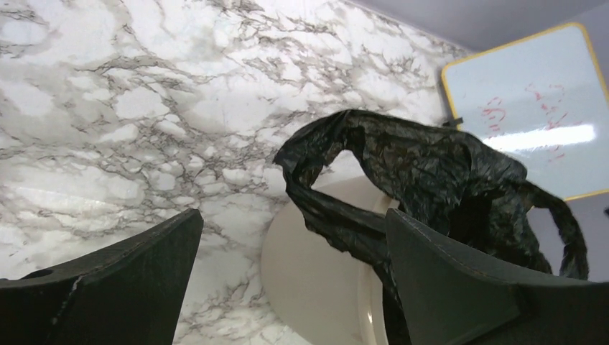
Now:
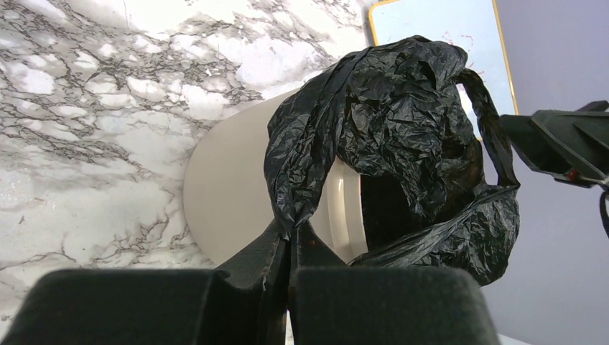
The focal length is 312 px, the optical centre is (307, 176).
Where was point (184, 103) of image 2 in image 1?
[265, 184]
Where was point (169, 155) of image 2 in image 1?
[251, 228]
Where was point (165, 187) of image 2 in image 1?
[247, 255]
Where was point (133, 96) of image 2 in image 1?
[227, 183]
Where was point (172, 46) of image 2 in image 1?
[257, 139]
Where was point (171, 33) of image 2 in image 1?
[256, 129]
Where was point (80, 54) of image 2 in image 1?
[192, 157]
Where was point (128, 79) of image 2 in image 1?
[223, 170]
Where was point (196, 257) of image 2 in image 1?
[270, 315]
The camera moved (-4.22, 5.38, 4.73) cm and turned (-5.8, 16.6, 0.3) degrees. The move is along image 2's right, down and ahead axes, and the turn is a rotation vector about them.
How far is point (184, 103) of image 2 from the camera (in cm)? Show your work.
Same point in image 1: (265, 184)
Lens distortion: small
Corrected for the turn = (265, 184) rotated by (5.8, -16.6, -0.3) degrees = (166, 152)
Parallax in y = 152 - 103 = 49 px
Pixels from centre = 152 - 176 = -24 px
Depth = (focal length · move down - pixels from centre · move ahead) / parallax = (312 · 5.38 - (-24) · 4.73) / 49 = (1678.56 - (-113.52)) / 49 = 1792.08 / 49 = 36.6 cm
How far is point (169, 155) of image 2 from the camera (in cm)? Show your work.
Same point in image 1: (251, 228)
Lens distortion: small
Corrected for the turn = (251, 228) rotated by (5.8, -16.6, -0.3) degrees = (151, 200)
Parallax in y = 200 - 155 = 45 px
Pixels from centre = 200 - 176 = 24 px
Depth = (focal length · move down - pixels from centre · move ahead) / parallax = (312 · 5.38 - 24 · 4.73) / 45 = (1678.56 - 113.52) / 45 = 1565.04 / 45 = 34.8 cm
